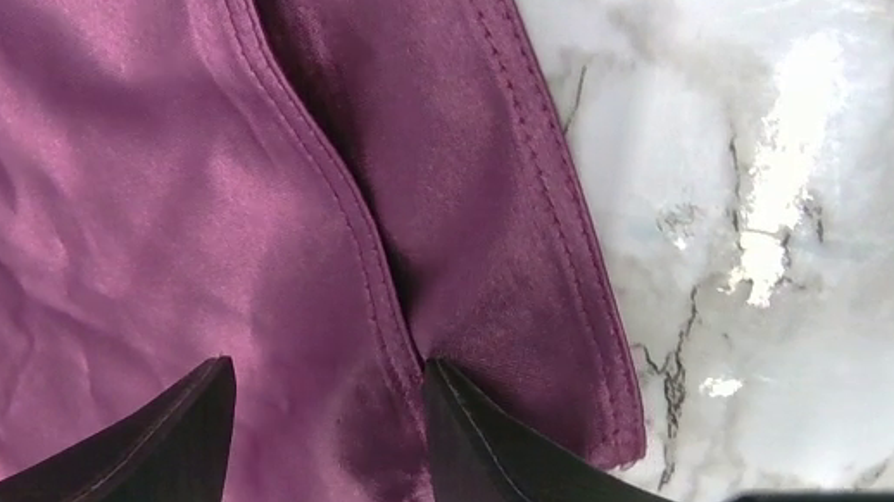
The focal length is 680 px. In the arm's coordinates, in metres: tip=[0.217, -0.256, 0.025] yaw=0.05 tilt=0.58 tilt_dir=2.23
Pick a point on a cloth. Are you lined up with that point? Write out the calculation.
Cloth: pixel (133, 125)
Spot straight below the gripper: (332, 362)
Offset right in the image ≈ -0.046 m
Offset up in the image ≈ 0.051 m
Image right, in the arm's axes = (cos(yaw), sin(yaw)) = (cos(0.05), sin(0.05)) = (0.999, 0.050)
Image up, in the arm's axes = (-sin(yaw), cos(yaw)) = (-0.050, 0.999)
Move = offset right * image right + offset up * image up = -0.046 * (0.999, 0.050) + 0.051 * (-0.050, 0.999) = (-0.049, 0.049) m
Target = tip + move = (0.217, -0.256) + (-0.049, 0.049) = (0.168, -0.207) m
Distance to move = sqrt((-0.049)^2 + 0.049^2) = 0.069 m
Lined up (within 0.02 m)? 0.069 >= 0.02, so no
